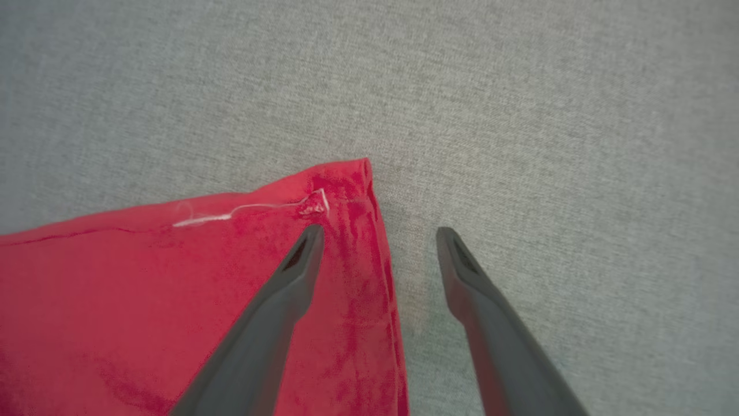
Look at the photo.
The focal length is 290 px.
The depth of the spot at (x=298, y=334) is 12.5 centimeters.
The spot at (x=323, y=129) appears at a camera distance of 12.8 centimeters.
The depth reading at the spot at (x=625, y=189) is 12.3 centimeters.
